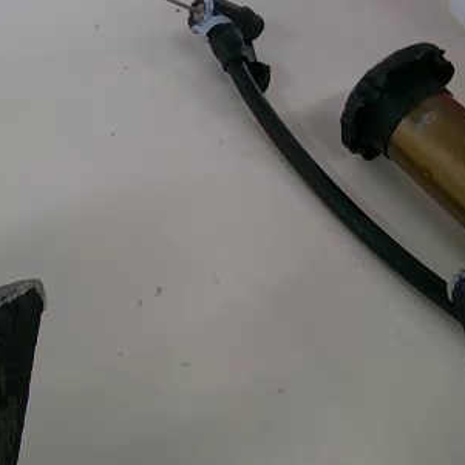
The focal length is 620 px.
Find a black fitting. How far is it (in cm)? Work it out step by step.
Pixel: (416, 73)
Endpoints: (344, 145), (441, 49)
Size in pixels = sqrt((441 - 344)^2 + (145 - 49)^2) = 136 px
Physical size: about 4.5 cm
Depth = focal length * physical size / size in pixels = 620 * 4.5 / 136 = 20.5 cm
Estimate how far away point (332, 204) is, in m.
0.20
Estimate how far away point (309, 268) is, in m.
0.18
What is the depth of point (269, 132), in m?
0.21
